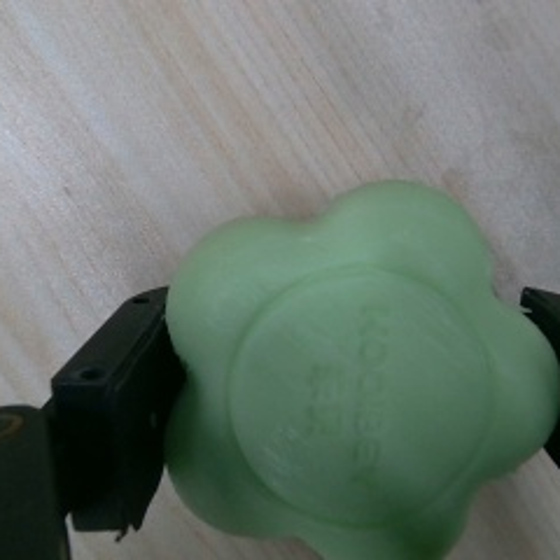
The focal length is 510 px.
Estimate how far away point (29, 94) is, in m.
0.101
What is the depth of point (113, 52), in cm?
10.0
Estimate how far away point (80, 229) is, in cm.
10.4
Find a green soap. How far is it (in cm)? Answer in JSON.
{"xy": [372, 397], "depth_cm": 6.2}
